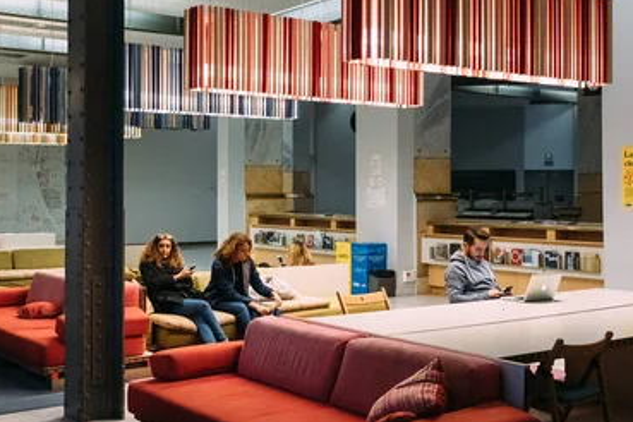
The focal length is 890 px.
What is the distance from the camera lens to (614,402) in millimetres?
6850

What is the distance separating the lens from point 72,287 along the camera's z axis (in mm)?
6545

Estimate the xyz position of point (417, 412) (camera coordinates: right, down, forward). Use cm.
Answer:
(48, 97, 435)

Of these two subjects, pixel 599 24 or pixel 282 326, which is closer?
pixel 282 326

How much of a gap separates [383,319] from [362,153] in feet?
29.1

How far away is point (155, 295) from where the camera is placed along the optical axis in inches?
337

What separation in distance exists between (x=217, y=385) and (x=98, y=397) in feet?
3.99

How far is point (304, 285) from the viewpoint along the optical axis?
1057cm

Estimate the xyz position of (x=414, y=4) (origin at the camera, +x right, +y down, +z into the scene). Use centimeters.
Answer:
(68, -144, 614)

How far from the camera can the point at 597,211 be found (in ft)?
54.9

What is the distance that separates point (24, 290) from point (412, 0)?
18.9ft

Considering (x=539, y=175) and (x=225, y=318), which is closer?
(x=225, y=318)

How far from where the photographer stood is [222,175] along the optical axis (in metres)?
18.9

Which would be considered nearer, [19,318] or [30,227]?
[19,318]

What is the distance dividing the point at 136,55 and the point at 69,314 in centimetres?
417

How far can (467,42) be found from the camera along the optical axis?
6441 millimetres

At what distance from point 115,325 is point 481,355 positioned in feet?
9.49

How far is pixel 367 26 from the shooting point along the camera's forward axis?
6.00 m

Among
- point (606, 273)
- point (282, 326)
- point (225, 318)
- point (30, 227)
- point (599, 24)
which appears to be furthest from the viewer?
point (30, 227)

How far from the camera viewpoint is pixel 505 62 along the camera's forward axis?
6670 millimetres

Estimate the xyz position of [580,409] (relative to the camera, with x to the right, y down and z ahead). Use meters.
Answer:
(1.99, 1.49, 6.85)

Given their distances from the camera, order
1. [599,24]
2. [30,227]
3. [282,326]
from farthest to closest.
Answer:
[30,227], [599,24], [282,326]

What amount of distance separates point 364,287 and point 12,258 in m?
5.38
